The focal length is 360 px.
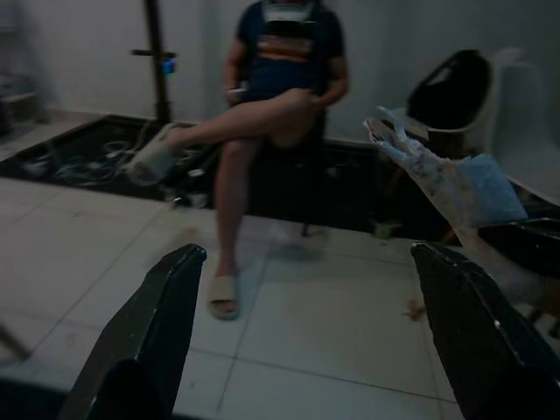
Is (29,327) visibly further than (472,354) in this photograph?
Yes

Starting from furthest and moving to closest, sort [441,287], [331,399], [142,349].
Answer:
[331,399] > [441,287] > [142,349]

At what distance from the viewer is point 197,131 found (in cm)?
104.3

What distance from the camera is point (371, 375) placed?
3.025 ft

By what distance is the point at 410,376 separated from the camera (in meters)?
0.928

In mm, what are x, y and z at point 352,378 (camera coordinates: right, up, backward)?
(173, -439, -911)

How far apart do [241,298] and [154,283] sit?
1071 millimetres

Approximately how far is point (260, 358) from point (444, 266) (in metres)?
0.938

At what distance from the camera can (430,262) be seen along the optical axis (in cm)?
10.2

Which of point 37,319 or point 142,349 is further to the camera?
point 37,319

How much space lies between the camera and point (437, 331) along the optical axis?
96 millimetres

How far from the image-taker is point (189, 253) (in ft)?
0.326

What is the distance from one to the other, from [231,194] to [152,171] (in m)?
0.234

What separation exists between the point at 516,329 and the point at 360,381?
3.115ft

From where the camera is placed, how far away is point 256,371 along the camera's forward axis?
2.988ft

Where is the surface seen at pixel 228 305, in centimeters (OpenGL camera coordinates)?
(-16.3, -28.8, -104.3)

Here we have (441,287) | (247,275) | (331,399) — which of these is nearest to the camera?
(441,287)

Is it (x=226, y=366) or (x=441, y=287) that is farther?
(x=226, y=366)

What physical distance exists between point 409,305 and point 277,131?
690 mm

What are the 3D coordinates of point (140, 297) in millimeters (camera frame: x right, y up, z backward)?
(-31, -20, -78)

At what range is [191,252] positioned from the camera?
0.101 meters

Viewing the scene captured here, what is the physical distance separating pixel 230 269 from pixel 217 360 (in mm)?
286

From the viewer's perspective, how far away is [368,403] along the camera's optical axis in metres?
0.861
